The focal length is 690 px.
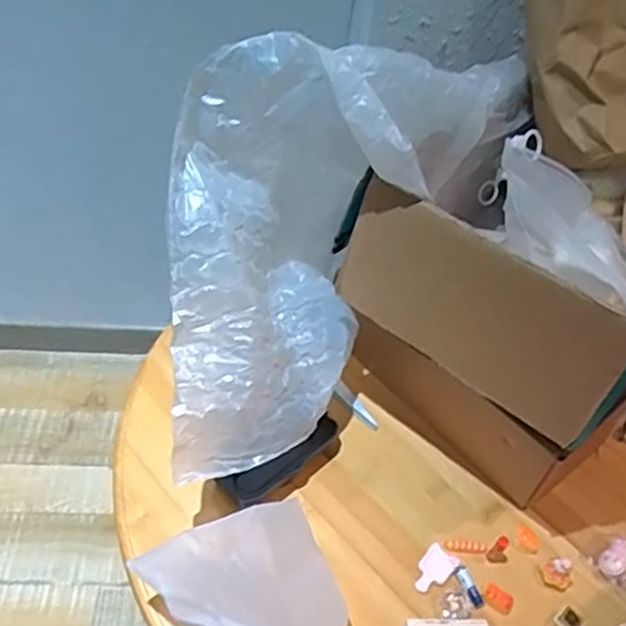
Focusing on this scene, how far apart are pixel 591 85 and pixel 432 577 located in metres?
0.411

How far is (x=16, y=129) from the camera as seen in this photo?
2.563 feet

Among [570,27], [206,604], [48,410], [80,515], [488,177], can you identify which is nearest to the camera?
[206,604]

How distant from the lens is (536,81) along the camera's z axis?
57.9 centimetres

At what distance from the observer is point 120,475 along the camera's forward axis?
1.864 feet

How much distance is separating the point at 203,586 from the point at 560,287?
0.296 m

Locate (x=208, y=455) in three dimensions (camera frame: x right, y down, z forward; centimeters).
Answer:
(-7.6, 10.4, 50.0)

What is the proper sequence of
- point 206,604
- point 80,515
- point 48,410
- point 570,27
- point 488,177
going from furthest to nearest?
point 48,410, point 80,515, point 488,177, point 570,27, point 206,604

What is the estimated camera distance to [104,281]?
45.25 inches

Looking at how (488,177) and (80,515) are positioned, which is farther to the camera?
(80,515)

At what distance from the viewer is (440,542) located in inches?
21.55

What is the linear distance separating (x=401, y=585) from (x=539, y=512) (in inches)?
5.45

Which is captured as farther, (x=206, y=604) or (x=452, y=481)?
(x=452, y=481)

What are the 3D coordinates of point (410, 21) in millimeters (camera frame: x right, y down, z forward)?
(101, -301, 707)

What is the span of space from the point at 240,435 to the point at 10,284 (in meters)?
0.801

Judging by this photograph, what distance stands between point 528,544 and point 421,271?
0.786ft

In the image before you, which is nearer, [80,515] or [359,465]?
[359,465]

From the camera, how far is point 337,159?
0.574 metres

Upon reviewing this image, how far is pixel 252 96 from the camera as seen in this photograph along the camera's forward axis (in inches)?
19.24

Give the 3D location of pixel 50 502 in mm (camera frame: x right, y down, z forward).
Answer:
(-409, 295, 1071)

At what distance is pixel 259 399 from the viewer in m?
0.506

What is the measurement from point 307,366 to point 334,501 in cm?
11.7

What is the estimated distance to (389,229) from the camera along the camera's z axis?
0.499 meters
